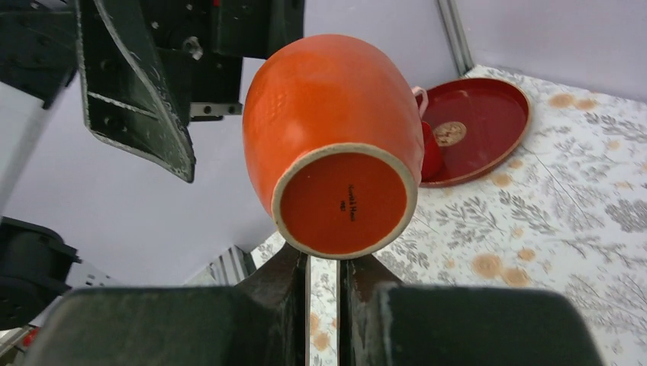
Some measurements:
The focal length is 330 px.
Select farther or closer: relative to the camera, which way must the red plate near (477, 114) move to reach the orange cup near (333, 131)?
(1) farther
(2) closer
(2) closer
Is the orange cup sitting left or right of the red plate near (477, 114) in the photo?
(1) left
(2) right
(1) left
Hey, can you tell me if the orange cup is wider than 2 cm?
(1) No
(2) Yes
(2) Yes
